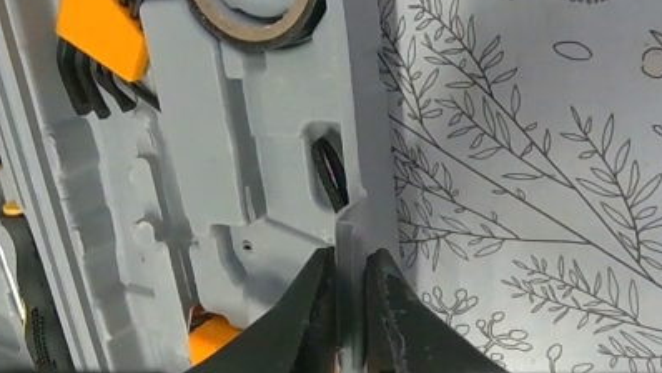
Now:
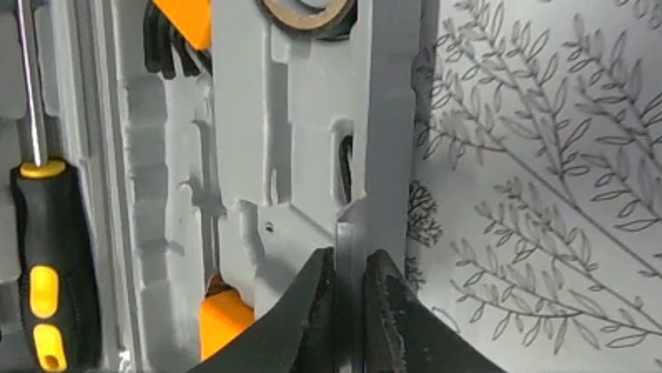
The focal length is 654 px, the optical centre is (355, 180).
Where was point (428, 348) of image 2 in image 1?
on the gripper
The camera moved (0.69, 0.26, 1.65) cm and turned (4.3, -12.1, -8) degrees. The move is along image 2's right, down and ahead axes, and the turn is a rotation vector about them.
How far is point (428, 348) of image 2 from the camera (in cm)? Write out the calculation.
Match in image 1: it moves with the camera, so can't triangulate
Estimated depth ≈ 8.7 cm
